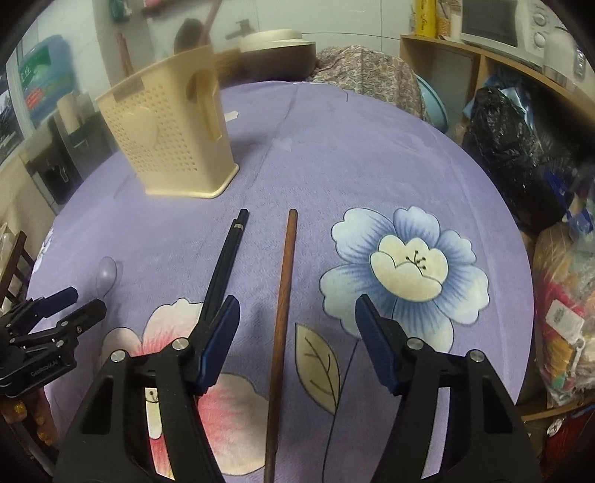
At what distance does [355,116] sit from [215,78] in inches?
9.49

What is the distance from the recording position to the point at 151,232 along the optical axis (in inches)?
8.28

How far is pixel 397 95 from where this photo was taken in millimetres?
589

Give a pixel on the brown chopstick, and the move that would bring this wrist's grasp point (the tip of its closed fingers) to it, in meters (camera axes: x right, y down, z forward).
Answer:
[285, 294], offset (-0.010, 0.001, 0.027)

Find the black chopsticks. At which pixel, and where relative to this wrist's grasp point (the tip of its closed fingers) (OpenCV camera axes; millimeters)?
[227,260], offset (-56, -21, 44)

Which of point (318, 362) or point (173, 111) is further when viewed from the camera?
point (173, 111)

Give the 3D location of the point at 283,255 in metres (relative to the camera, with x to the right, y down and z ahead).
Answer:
(-0.011, 0.011, 0.178)

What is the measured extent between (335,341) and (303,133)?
0.892ft

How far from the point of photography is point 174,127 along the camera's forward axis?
0.539ft

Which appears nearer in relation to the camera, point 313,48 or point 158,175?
point 158,175

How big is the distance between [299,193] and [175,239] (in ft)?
0.43

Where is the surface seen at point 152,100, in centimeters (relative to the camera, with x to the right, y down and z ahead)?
(-12.6, -12.2, 14.0)

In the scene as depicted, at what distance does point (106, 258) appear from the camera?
19.3 centimetres

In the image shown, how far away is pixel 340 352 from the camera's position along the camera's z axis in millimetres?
128

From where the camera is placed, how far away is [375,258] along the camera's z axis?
0.548 feet

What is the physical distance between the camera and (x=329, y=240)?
0.596ft

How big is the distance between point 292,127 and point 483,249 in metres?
0.30

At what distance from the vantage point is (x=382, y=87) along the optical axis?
0.58 metres

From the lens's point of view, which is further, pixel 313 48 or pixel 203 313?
pixel 313 48
